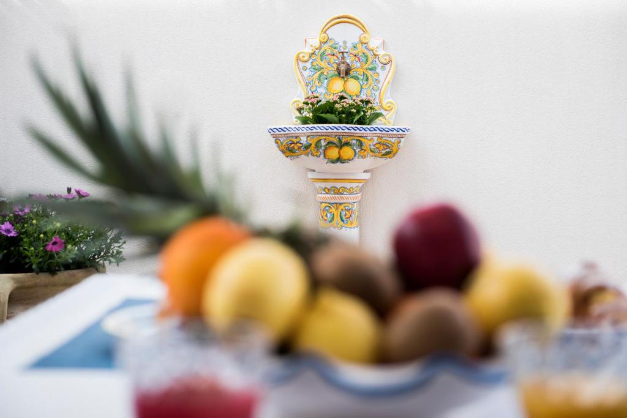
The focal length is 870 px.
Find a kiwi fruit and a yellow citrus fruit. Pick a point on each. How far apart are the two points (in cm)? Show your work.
Kiwi fruit: pixel (431, 327), depth ≈ 58.6 cm
Yellow citrus fruit: pixel (257, 287), depth ≈ 59.7 cm
Difference in the image plane ≈ 12.1 cm
Depth difference = 59.7 - 58.6 = 1.1 cm
Straight-line distance = √(difference in the image plane² + depth difference²) = √(12.1² + 1.1²) = 12.1 cm
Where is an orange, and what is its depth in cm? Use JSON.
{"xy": [196, 260], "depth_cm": 63.6}
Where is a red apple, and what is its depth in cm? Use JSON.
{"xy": [436, 247], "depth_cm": 66.7}
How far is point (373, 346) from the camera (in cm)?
60.8
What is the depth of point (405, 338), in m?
0.594
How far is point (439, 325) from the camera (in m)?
0.585
